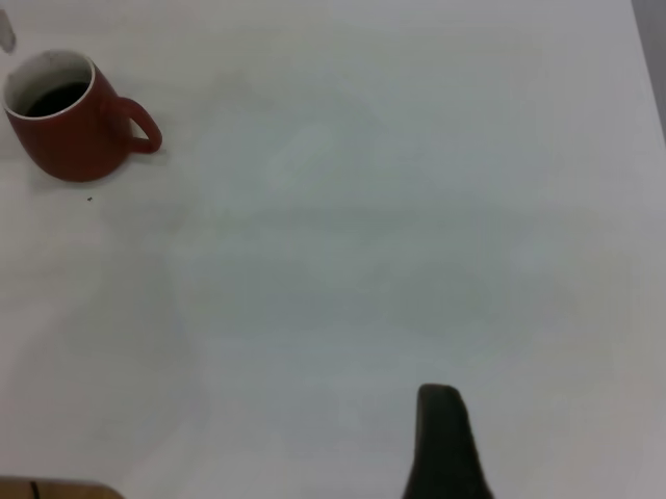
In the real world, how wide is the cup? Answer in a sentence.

The span of the cup from edge to edge is 0.088 meters.

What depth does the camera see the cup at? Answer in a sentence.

In this image, the depth of the cup is roughly 0.511 meters.

